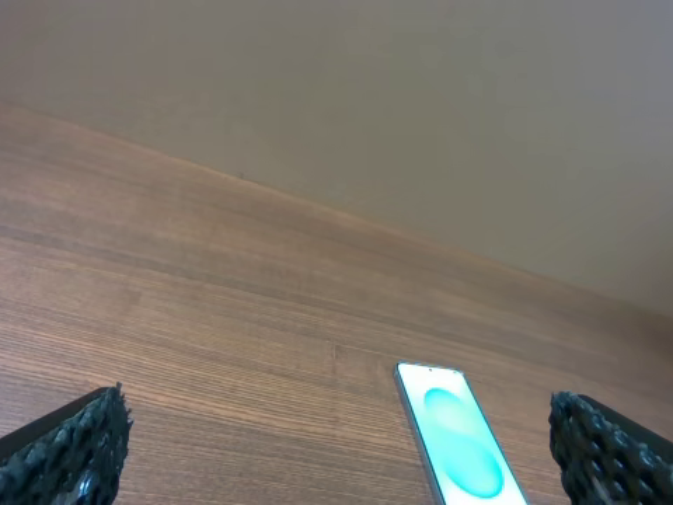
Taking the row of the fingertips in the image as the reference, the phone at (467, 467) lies below it.
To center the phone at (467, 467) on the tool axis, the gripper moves 87 mm right and 211 mm down.
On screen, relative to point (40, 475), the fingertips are higher.
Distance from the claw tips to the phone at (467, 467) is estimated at 276 mm.
